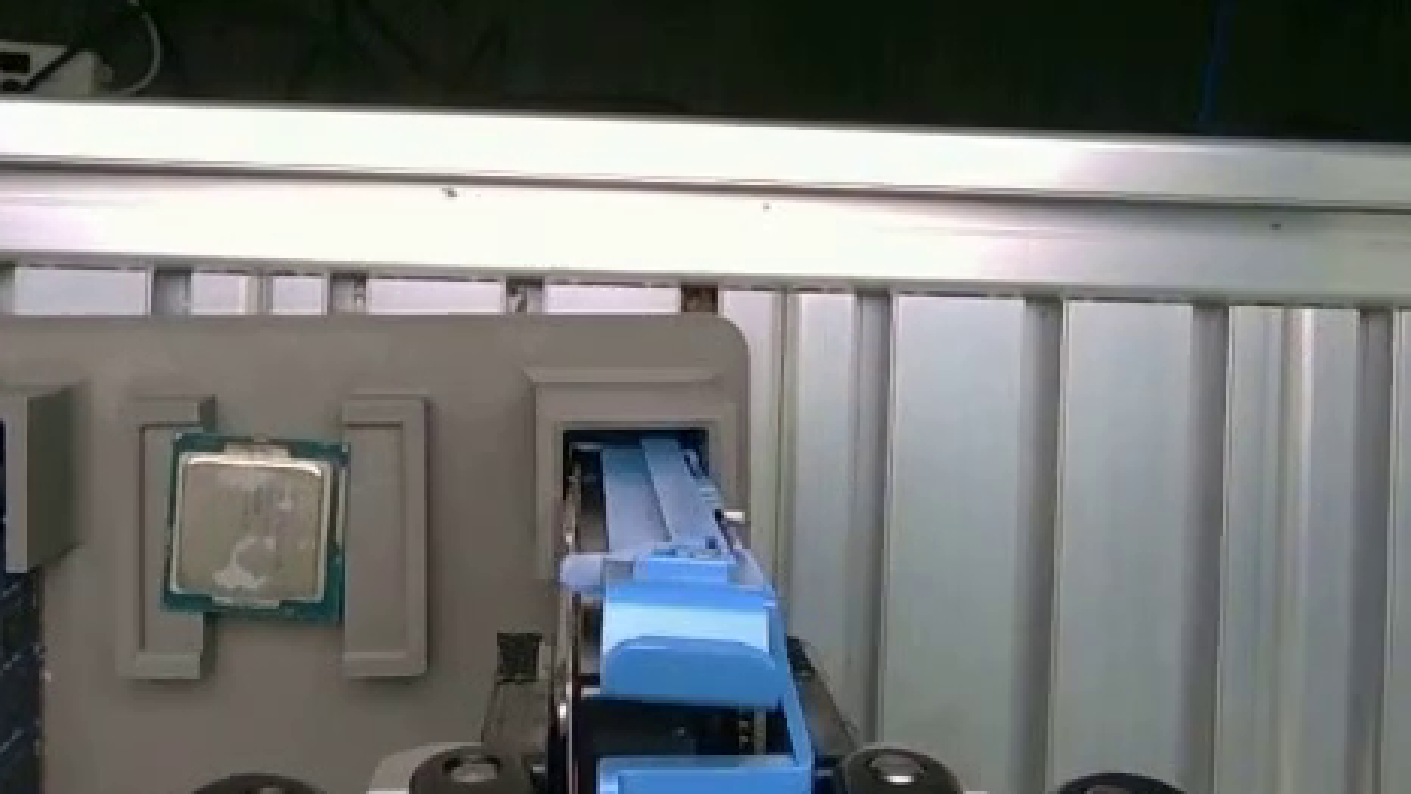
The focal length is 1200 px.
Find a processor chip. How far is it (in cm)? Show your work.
Location: (252, 504)
Edges: (251, 612), (263, 440)
Span in the image = √((263 − 251)² + (612 − 440)²) = 172 px
Real span ≈ 3.6 cm
Distance = focal length × real span / span in the image = 1200 × 3.6 / 172 = 25.1 cm
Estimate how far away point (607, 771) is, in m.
0.117
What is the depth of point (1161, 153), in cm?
27.6
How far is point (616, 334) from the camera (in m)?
0.270
